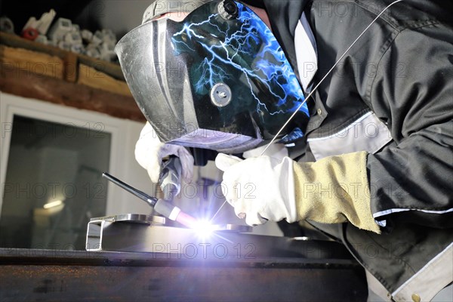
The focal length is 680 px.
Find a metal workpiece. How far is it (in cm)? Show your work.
Location: (199, 241)
Edge pixels: (88, 232), (349, 255)
Apparent size = sqrt((349 - 88)^2 + (255 - 232)^2) = 262 px
Actual size ≈ 54.3 cm
Distance = focal length * actual size / apparent size = 680 * 54.3 / 262 = 140.9 cm
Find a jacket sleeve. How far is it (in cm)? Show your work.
Location: (415, 129)
Edge pixels: (411, 220), (420, 26)
Apparent size = sqrt((420 - 411)^2 + (220 - 26)^2) = 194 px
Actual size ≈ 34.5 cm
Distance = focal length * actual size / apparent size = 680 * 34.5 / 194 = 120.9 cm
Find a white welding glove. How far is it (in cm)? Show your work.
Location: (300, 189)
Edge pixels: (223, 183), (369, 195)
Apparent size = sqrt((369 - 223)^2 + (195 - 183)^2) = 146 px
Actual size ≈ 26.4 cm
Distance = focal length * actual size / apparent size = 680 * 26.4 / 146 = 123.0 cm
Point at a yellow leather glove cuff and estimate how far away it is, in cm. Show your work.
Location: (334, 191)
Edge pixels: (294, 172), (380, 229)
Apparent size = sqrt((380 - 294)^2 + (229 - 172)^2) = 103 px
Actual size ≈ 18.5 cm
Distance = focal length * actual size / apparent size = 680 * 18.5 / 103 = 122.1 cm
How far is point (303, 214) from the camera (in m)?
1.22
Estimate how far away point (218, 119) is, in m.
1.38
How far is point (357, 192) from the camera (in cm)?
120.8
